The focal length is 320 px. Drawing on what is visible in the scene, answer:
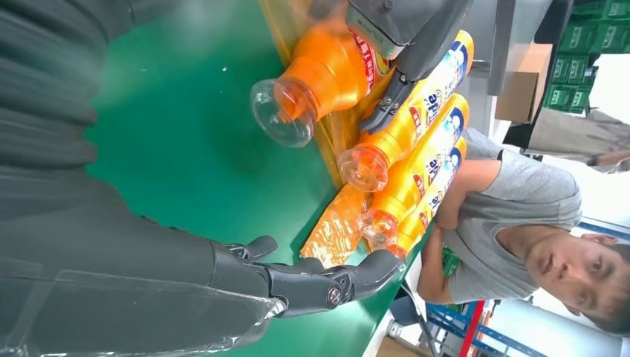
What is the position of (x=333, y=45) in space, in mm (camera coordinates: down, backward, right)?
(-120, -281, 17)

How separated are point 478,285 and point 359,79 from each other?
773mm

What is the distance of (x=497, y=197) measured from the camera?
0.722m

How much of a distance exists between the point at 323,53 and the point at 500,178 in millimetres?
584

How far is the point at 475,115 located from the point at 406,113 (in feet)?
3.220

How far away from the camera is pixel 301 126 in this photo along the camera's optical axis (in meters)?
0.276

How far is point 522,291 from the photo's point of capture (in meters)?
0.788

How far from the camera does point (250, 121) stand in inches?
11.52

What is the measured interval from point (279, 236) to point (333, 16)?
0.243 meters

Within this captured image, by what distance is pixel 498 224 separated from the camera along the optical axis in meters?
0.763

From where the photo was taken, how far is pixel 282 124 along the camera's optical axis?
280mm

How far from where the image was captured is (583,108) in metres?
2.878

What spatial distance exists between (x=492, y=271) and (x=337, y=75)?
75.3 centimetres

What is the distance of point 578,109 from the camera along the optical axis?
2.901 metres

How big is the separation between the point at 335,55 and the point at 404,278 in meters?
0.647

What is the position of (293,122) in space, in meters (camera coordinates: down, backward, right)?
(-0.051, -0.275, -0.018)

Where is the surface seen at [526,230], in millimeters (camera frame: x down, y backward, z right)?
(109, -712, 477)

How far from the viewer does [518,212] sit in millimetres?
722
